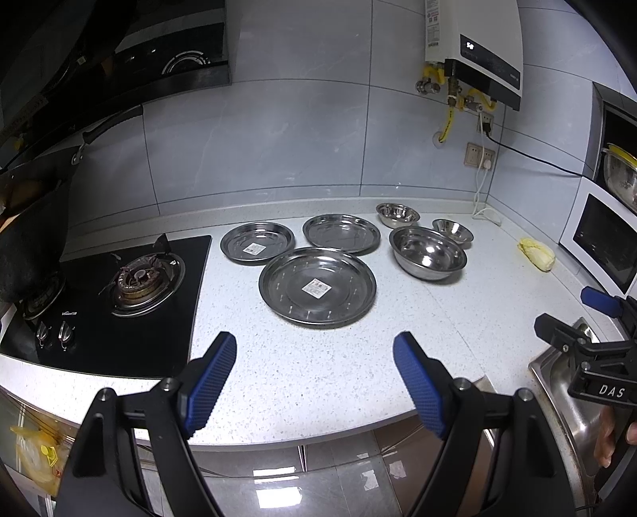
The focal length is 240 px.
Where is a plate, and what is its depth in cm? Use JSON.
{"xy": [326, 288], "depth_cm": 43.6}
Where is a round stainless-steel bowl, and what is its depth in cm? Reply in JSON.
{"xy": [454, 230], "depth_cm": 61.0}
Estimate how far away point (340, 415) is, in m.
0.254
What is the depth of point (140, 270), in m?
0.423
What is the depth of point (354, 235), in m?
0.589
